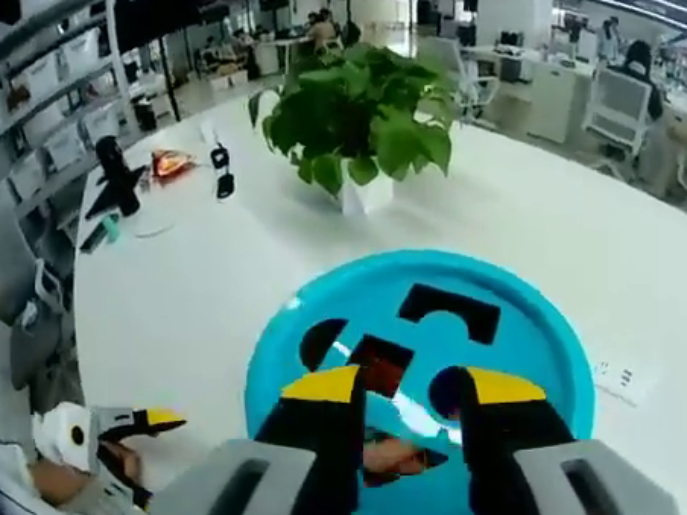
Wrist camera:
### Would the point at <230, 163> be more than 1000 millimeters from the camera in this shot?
no

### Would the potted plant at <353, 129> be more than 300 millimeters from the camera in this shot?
yes

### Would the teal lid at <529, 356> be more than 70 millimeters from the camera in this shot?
yes

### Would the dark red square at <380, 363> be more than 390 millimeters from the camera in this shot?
no

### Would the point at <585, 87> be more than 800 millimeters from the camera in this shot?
yes

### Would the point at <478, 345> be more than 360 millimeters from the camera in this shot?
no

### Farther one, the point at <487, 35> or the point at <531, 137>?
the point at <487, 35>

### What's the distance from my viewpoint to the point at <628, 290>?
368 millimeters

